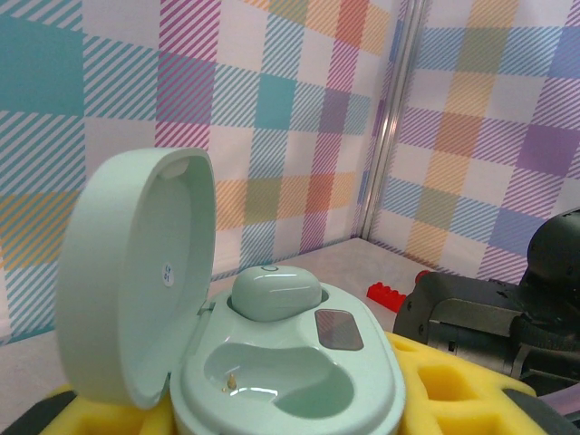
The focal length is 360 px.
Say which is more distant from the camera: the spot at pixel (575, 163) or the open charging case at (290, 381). The spot at pixel (575, 163) is the more distant one.
